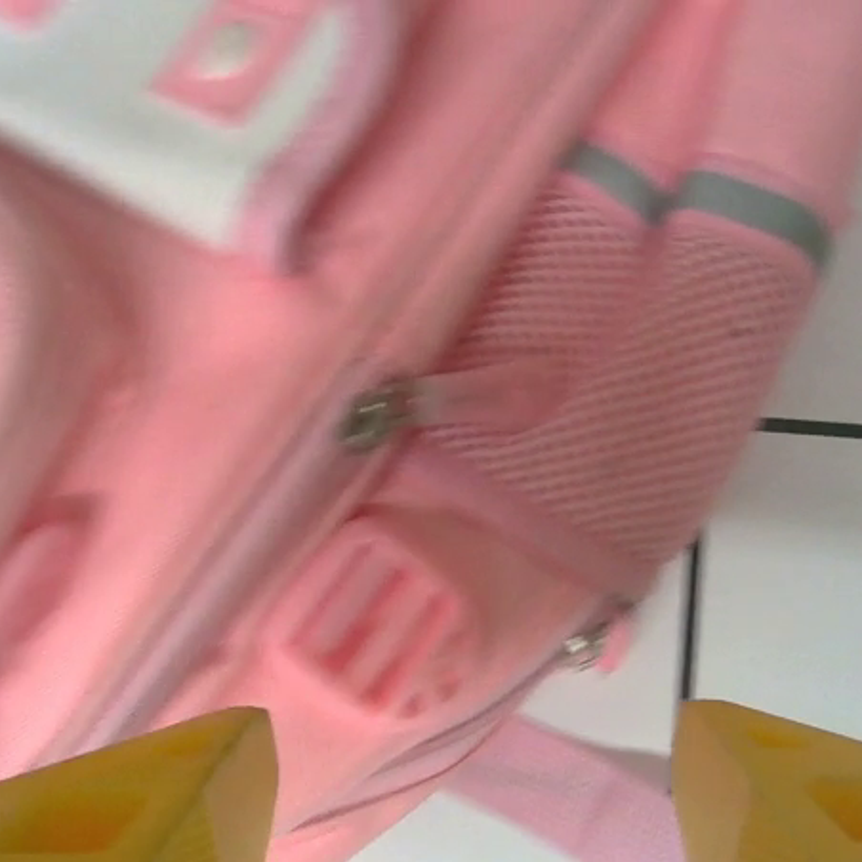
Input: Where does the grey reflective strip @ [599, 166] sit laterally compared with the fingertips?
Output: Right: 1.1 in
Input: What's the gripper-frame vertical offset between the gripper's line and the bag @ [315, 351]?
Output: Up: 1.1 in
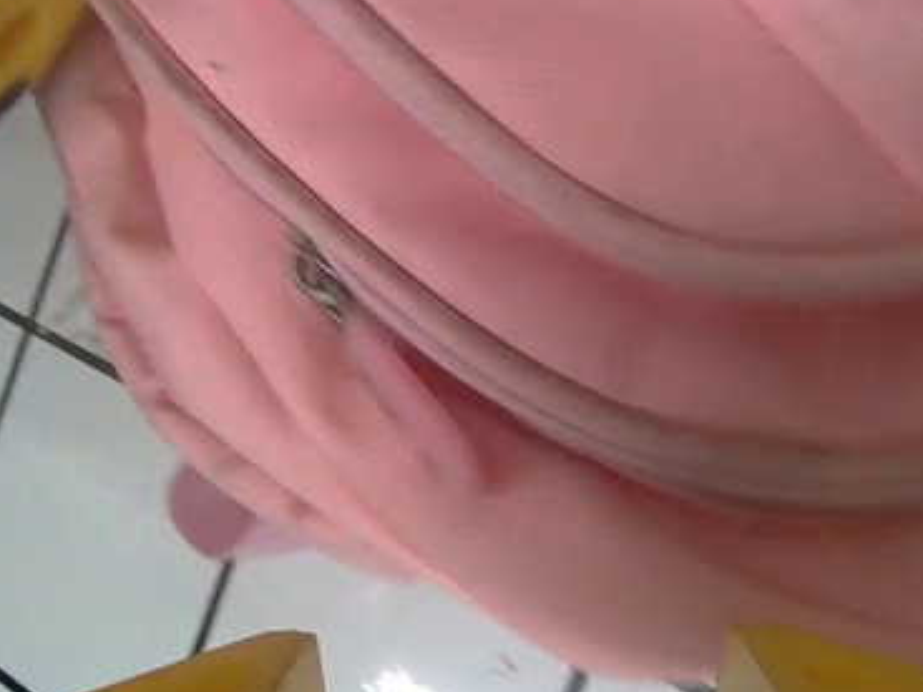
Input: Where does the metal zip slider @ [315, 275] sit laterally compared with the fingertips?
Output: Left: 1.1 in
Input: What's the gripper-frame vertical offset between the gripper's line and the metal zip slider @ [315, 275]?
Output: Up: 0.6 in
